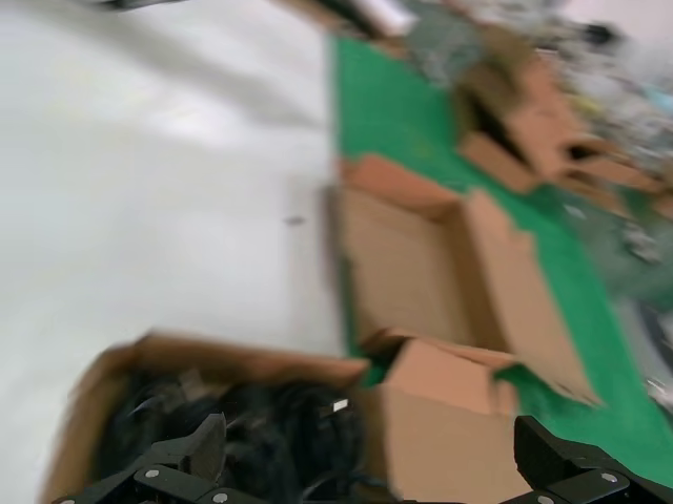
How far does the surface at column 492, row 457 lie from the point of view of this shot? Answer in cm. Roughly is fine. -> 42 cm
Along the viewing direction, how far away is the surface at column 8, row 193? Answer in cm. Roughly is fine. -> 32 cm
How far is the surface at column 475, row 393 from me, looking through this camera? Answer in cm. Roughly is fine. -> 43 cm
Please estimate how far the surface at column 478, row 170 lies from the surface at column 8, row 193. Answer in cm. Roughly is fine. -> 73 cm
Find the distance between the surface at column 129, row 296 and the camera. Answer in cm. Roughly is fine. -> 33 cm
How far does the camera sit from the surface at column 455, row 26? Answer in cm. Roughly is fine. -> 471 cm
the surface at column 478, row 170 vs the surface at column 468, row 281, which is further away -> the surface at column 478, row 170
